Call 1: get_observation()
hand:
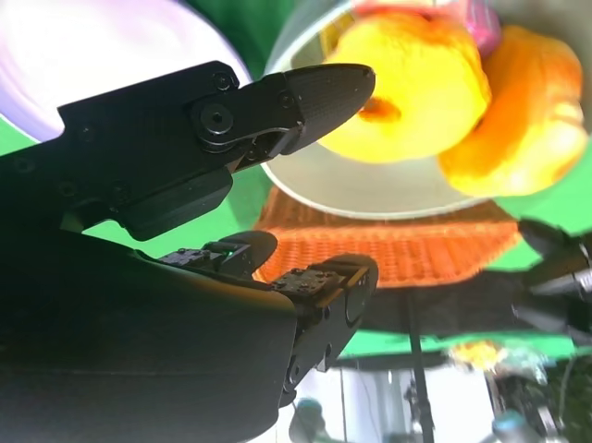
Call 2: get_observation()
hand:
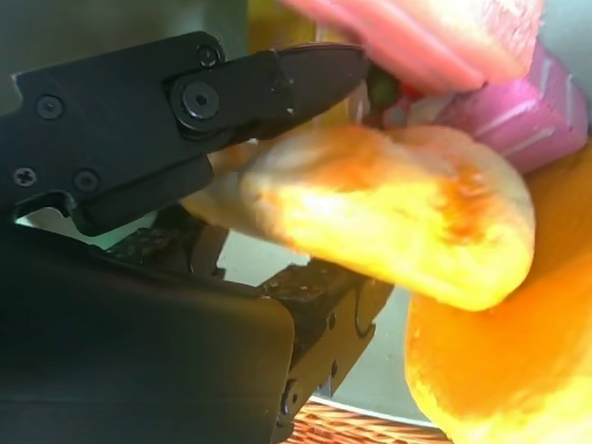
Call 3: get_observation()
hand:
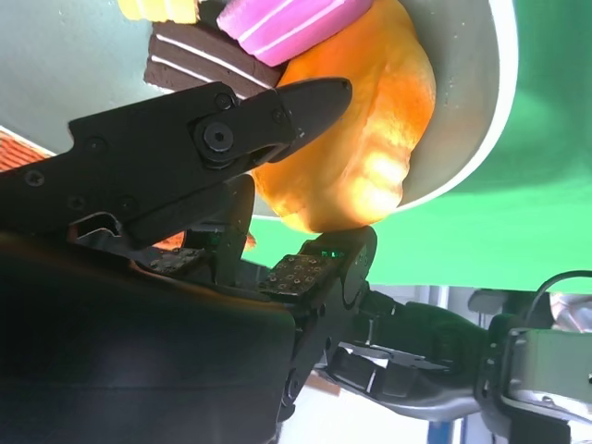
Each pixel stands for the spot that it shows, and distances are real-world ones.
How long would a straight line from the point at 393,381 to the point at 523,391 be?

9.2 cm.

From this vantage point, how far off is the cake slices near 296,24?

14.7 cm.

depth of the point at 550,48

17.3 cm.

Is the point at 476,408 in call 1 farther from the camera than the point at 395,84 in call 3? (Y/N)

Y.

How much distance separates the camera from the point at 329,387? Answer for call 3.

231.9 cm.

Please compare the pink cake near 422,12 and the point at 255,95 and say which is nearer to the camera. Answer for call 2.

The point at 255,95.

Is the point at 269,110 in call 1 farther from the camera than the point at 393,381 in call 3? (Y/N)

N.

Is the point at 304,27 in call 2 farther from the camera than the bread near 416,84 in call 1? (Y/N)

N.

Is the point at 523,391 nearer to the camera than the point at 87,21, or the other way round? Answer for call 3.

The point at 87,21.

